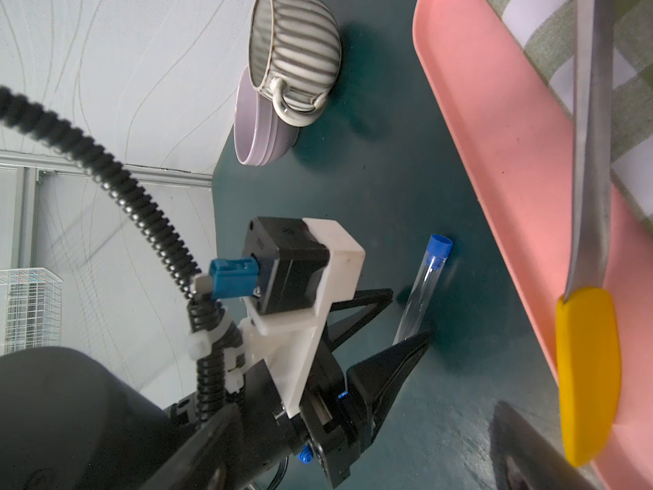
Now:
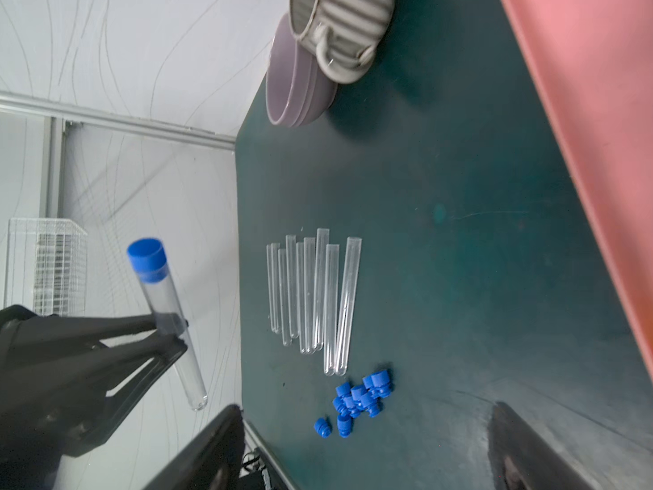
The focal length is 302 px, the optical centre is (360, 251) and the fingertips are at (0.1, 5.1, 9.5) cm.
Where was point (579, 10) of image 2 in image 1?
[474, 67]
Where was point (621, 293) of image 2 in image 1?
[519, 294]
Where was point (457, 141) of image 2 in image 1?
[400, 173]
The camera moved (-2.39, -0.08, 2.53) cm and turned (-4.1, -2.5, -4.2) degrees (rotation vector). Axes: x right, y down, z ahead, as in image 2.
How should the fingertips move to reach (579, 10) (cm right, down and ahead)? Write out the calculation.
In image 1: (474, 67)
Lens distortion: small
Without the rotation = (474, 67) rotated by (4.1, 2.5, 4.2) degrees = (510, 42)
Disparity in x = 510 - 579 = -69 px
Pixels from centre = 510 - 360 = 150 px
Depth = (focal length * move right - pixels from centre * move ahead) / disparity = (302 * (-2.39) - 150 * 2.53) / (-69) = (-721.78 - 379.5) / (-69) = -1101.28 / (-69) = 16.0 cm
Right of the camera ~ 11.7 cm
Down from the camera ~ -12.0 cm
Offset = (right, down, depth) - fingertips = (11.7, -12.0, 16.0) - (0.1, 5.1, 9.5) = (11.6, -17.1, 6.5) cm
Between the fingers? no
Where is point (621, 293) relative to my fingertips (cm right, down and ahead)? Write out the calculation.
In image 1: (519, 294)
Lens distortion: small
Without the rotation = (519, 294) rotated by (4.1, 2.5, 4.2) degrees = (532, 285)
Disparity in x = 532 - 621 = -89 px
Pixels from centre = 532 - 360 = 172 px
Depth = (focal length * move right - pixels from centre * move ahead) / disparity = (302 * (-2.39) - 172 * 2.53) / (-89) = (-721.78 - 435.16) / (-89) = -1156.94 / (-89) = 13.0 cm
Right of the camera = (x - centre x) * depth / focal length = (621 - 360) * 13.0 / 302 = 11.2 cm
Down from the camera = (y - centre y) * depth / focal length = (293 - 251) * 13.0 / 302 = 1.8 cm
Offset = (right, down, depth) - fingertips = (11.2, 1.8, 13.0) - (0.1, 5.1, 9.5) = (11.1, -3.3, 3.5) cm
Between the fingers? no
